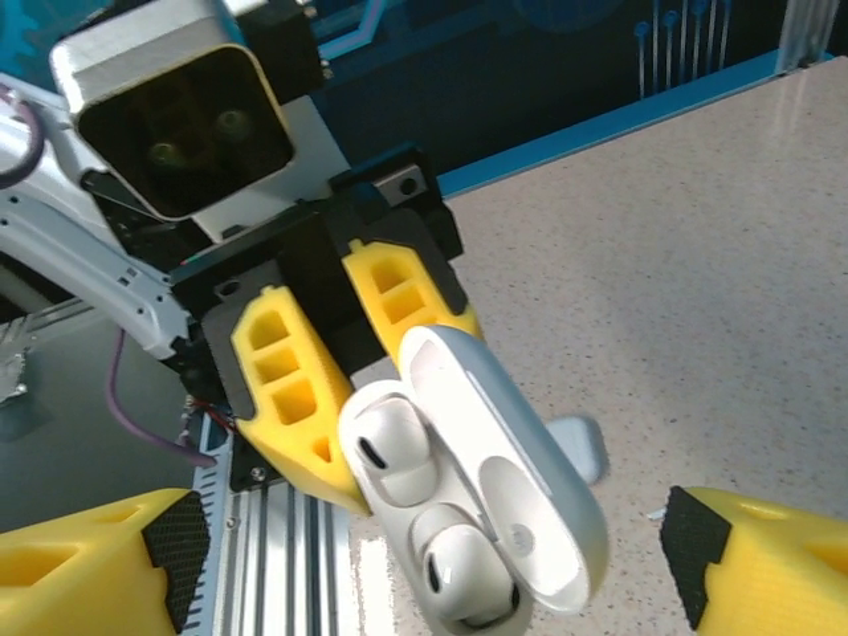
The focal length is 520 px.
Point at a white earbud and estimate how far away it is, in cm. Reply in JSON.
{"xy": [392, 444], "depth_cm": 10.5}
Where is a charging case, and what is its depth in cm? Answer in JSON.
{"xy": [505, 471], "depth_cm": 9.4}
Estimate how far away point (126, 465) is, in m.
0.589
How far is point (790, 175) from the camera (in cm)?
55.2
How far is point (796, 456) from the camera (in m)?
0.387
